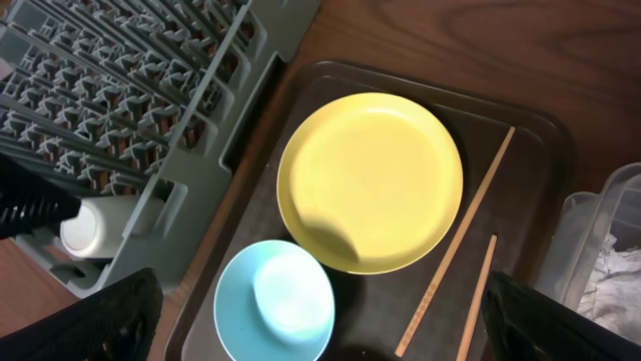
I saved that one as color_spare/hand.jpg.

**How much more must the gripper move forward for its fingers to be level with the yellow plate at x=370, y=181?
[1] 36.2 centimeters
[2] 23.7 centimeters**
2

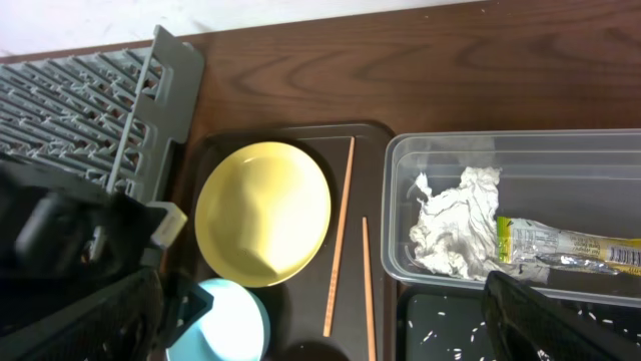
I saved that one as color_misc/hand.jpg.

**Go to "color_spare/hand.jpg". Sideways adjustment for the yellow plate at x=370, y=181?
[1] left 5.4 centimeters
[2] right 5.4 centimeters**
2

